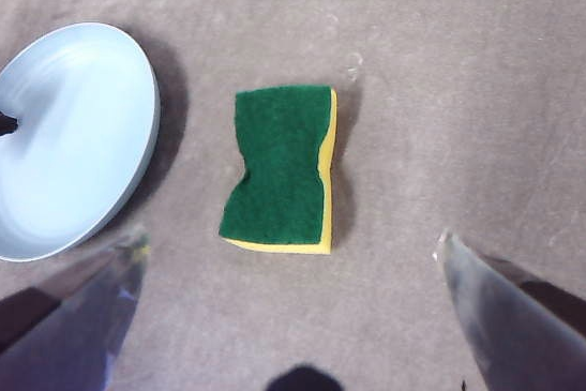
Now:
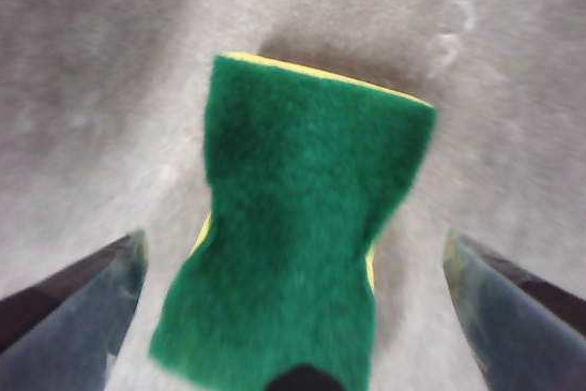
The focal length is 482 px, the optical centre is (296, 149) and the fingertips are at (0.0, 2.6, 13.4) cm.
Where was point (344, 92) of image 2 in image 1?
[287, 89]
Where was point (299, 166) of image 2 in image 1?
[272, 123]
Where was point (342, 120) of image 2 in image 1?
[288, 100]
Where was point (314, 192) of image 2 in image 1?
[280, 133]
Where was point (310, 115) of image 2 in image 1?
[274, 101]
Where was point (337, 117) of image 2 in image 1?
[286, 99]
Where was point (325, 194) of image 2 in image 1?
[287, 134]
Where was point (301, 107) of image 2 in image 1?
[270, 99]
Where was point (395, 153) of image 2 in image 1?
[315, 109]
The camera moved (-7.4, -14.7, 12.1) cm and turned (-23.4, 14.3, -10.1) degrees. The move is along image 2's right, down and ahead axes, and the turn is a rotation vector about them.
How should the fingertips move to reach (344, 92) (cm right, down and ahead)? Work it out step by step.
In image 1: (287, 89)
Lens distortion: small
Corrected for the turn = (287, 89) rotated by (23.4, -14.3, 10.1) degrees = (184, -155)
Disparity in y = -155 - 92 = -247 px
Pixels from centre = -155 - 149 = -304 px
Depth = (focal length * move down - pixels from centre * move ahead) / disparity = (482 * (-14.7) - (-304) * 12.1) / (-247) = (-7085.4 - (-3678.4)) / (-247) = -3407 / (-247) = 13.8 cm
Right of the camera = (x - centre x) * depth / focal length = (344 - 296) * 13.8 / 482 = 1.4 cm
Down from the camera = (y - centre y) * depth / focal length = (92 - 149) * 13.8 / 482 = -1.6 cm
From the fingertips = (right, down, depth) - fingertips = (1.4, -1.6, 13.8) - (0.0, 2.6, 13.4) = (1.4, -4.2, 0.4) cm
Between the fingers? no
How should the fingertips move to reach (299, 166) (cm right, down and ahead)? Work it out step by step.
In image 1: (272, 123)
Lens distortion: small
Corrected for the turn = (272, 123) rotated by (23.4, -14.3, 10.1) degrees = (161, -115)
Disparity in y = -115 - 166 = -281 px
Pixels from centre = -115 - 149 = -264 px
Depth = (focal length * move down - pixels from centre * move ahead) / disparity = (482 * (-14.7) - (-264) * 12.1) / (-281) = (-7085.4 - (-3194.4)) / (-281) = -3891 / (-281) = 13.8 cm
Right of the camera = (x - centre x) * depth / focal length = (299 - 296) * 13.8 / 482 = 0.1 cm
Down from the camera = (y - centre y) * depth / focal length = (166 - 149) * 13.8 / 482 = 0.5 cm
From the fingertips = (right, down, depth) - fingertips = (0.1, 0.5, 13.8) - (0.0, 2.6, 13.4) = (0.1, -2.1, 0.4) cm
Between the fingers? maybe
